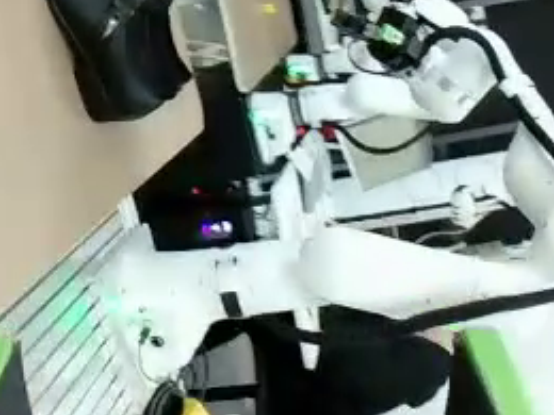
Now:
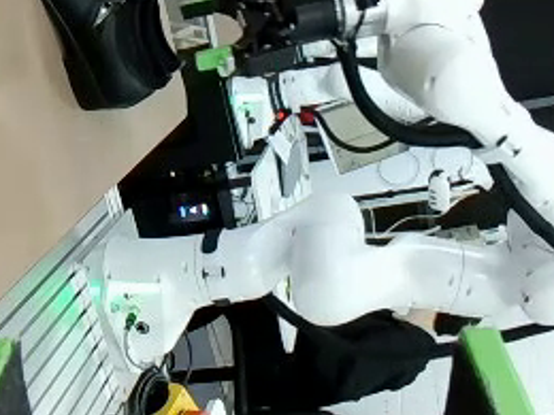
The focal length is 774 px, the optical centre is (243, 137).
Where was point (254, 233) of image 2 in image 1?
[272, 246]
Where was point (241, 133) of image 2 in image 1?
[262, 148]
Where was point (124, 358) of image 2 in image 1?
[139, 372]
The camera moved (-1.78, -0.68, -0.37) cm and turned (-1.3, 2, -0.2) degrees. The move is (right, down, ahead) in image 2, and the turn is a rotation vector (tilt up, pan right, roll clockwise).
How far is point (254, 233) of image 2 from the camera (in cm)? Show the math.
Match in image 1: (272, 246)
Lens distortion: small
Corrected for the turn = (272, 246) rotated by (1.3, -2, 0.2) degrees = (245, 228)
Parallax in x = 245 - 254 = -9 px, too small to triangulate
Estimated depth ≈ 112.6 cm
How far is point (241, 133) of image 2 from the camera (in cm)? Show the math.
Match in image 1: (262, 148)
Lens distortion: small
Corrected for the turn = (262, 148) rotated by (1.3, -2, 0.2) degrees = (235, 130)
Parallax in x = 235 - 241 = -6 px, too small to triangulate
Estimated depth ≈ 215.5 cm
